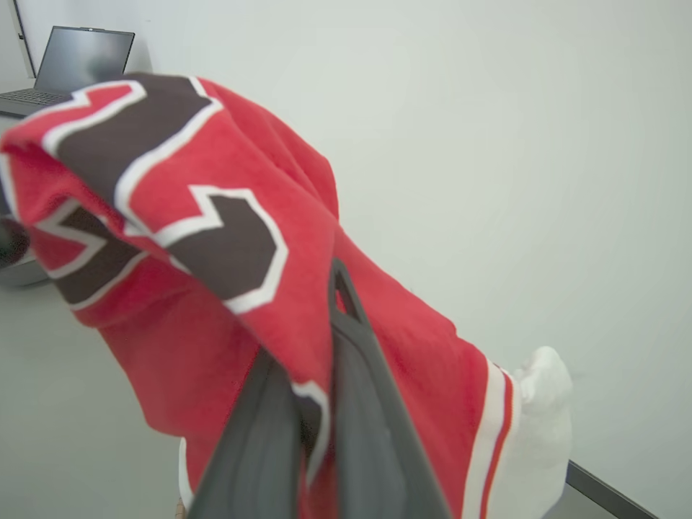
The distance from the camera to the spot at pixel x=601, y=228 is 441 mm.
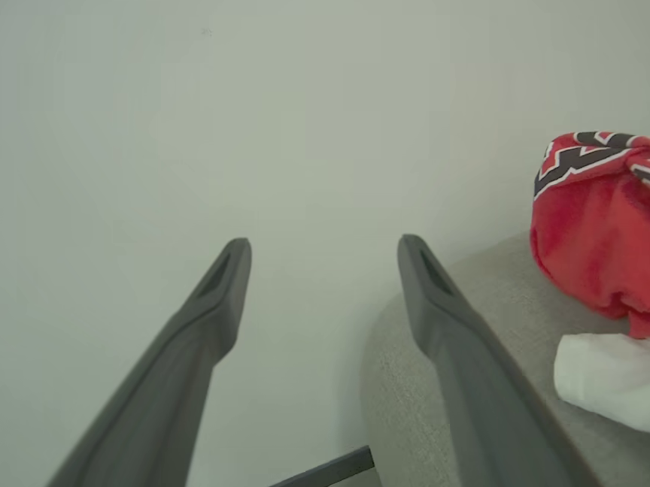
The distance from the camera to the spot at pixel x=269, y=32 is 274 mm.
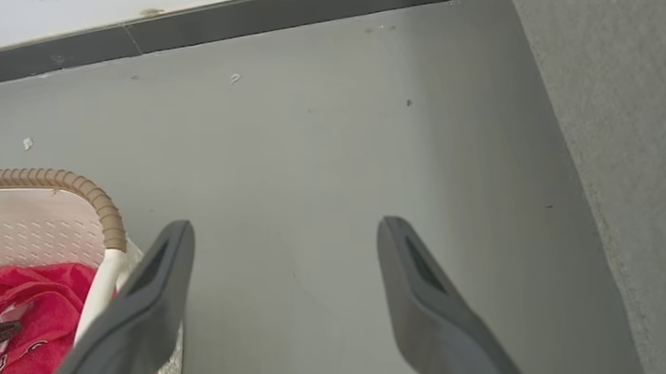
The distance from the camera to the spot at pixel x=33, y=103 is 508 mm.
